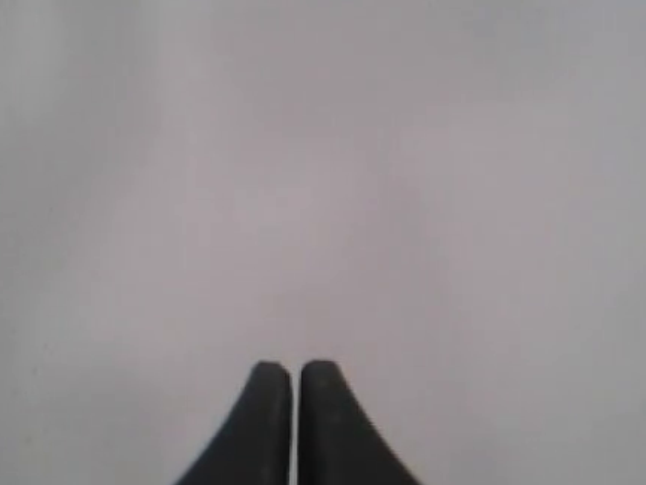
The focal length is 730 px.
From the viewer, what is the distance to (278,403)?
10.0 cm

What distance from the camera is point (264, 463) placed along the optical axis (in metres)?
0.09

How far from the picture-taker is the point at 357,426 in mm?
95

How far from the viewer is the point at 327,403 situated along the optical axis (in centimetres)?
10.0
